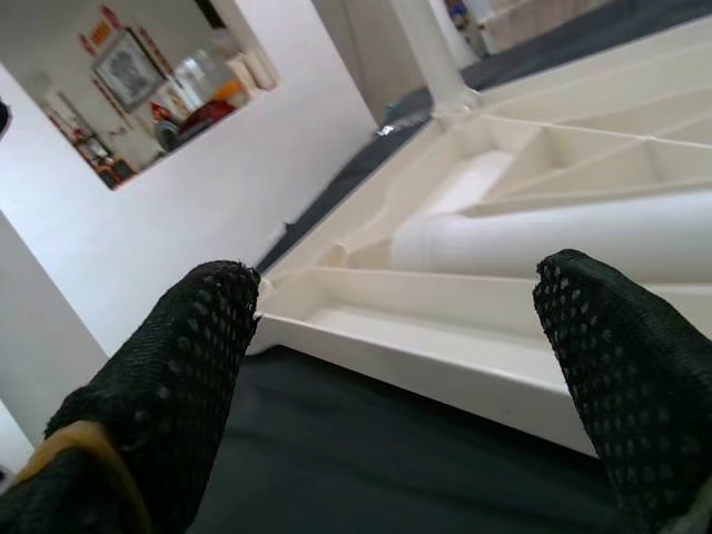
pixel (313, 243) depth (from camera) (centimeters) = 34.6
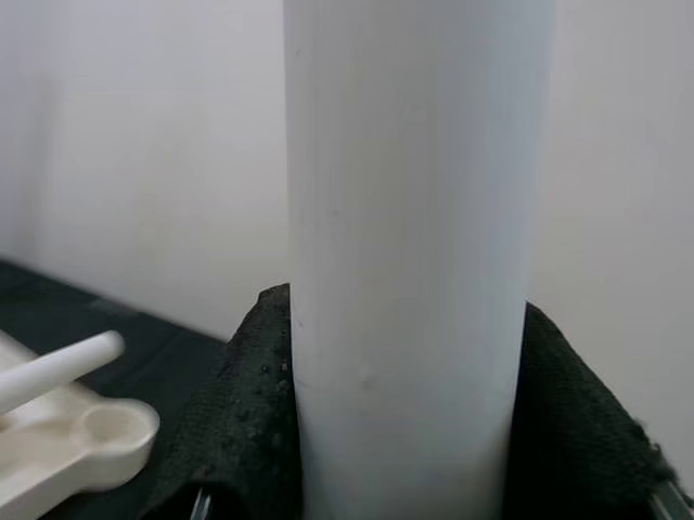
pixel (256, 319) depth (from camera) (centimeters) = 7.6
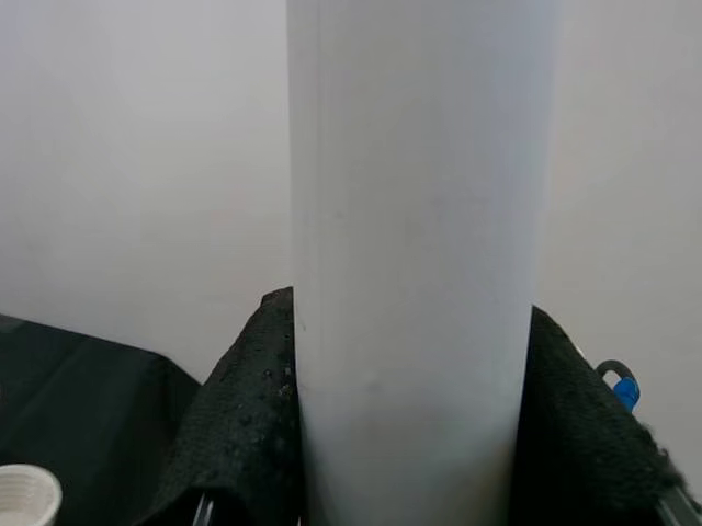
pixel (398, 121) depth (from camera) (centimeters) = 5.3
